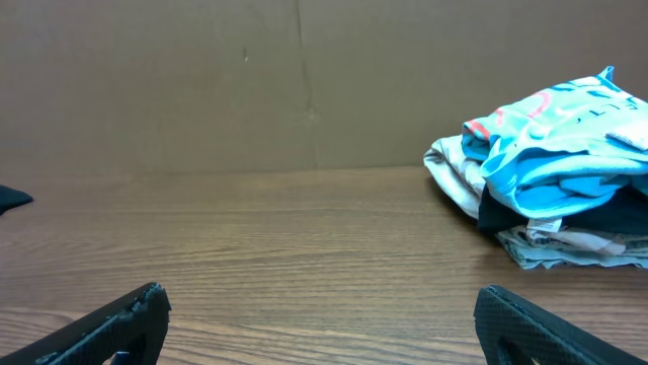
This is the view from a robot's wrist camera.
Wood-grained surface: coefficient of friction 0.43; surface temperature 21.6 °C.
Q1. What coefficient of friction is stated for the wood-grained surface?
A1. The stated coefficient of friction is 0.43.

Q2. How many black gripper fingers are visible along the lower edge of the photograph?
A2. Two gripper fingers

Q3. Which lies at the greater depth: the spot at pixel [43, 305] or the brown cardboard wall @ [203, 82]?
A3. The more distant is the brown cardboard wall @ [203, 82].

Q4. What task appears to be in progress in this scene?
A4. Clothes appear to be being folded and stacked.

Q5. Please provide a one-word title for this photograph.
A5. Laundry

